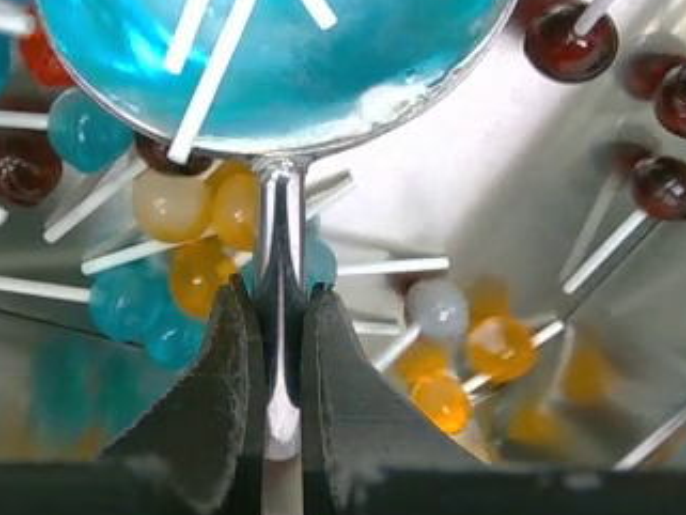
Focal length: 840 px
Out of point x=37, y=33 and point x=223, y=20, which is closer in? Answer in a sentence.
Measured from the camera, the closer of point x=37, y=33 and point x=223, y=20 is point x=223, y=20.
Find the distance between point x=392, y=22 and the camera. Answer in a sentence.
From the lens, point x=392, y=22 is about 107 millimetres away.
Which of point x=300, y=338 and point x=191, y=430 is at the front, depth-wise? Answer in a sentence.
Depth-wise, of point x=300, y=338 and point x=191, y=430, the nearer is point x=191, y=430.
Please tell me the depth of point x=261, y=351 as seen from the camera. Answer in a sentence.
Point x=261, y=351 is at a depth of 118 millimetres.
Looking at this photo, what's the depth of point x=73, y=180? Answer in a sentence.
Relative to the camera, point x=73, y=180 sits at a depth of 155 millimetres.
